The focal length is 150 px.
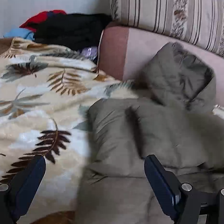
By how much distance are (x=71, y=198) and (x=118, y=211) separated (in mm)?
76

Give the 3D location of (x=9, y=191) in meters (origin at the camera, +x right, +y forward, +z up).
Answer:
(-0.055, 0.058, -0.044)

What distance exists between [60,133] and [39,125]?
0.145ft

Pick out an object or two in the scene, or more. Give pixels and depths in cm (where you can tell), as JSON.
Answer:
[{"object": "pink bolster", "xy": [120, 56], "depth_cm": 51.0}, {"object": "grey-green hooded jacket", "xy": [180, 143]}]

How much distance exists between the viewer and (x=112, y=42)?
511mm

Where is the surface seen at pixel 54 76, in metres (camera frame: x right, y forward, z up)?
(-0.172, 0.418, 0.110)

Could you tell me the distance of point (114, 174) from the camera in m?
0.19

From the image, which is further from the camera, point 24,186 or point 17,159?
point 17,159

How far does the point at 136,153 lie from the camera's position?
0.690 ft

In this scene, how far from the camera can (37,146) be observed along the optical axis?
240mm

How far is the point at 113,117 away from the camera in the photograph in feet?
0.87

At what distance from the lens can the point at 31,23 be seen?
0.58 meters

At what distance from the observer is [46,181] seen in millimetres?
199

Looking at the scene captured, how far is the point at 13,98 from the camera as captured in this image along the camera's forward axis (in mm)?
329

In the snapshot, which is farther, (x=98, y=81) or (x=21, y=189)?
(x=98, y=81)

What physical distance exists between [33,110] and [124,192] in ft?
0.81

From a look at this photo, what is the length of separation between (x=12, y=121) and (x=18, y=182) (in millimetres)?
232

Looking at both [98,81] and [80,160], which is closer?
[80,160]
